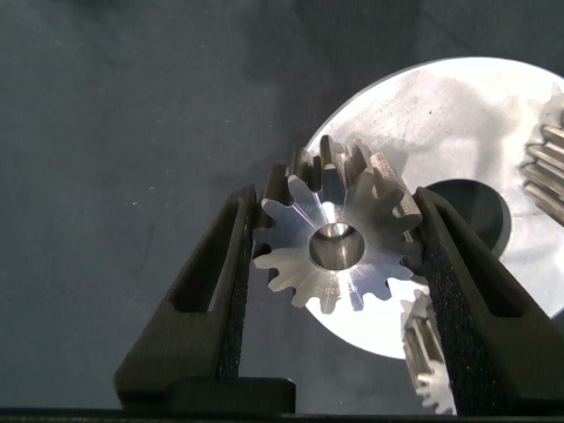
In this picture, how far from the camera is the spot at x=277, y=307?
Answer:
about 18.6 cm
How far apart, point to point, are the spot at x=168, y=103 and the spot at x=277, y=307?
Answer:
about 10.4 cm
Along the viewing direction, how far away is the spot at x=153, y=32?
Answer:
about 13.8 cm
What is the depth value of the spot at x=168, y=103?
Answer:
about 14.8 cm
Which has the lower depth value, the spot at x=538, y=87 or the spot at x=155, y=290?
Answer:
the spot at x=538, y=87
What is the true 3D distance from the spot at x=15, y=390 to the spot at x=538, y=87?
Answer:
about 29.4 cm
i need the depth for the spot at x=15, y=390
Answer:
about 22.0 cm
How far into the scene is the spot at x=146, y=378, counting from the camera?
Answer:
about 6.6 cm
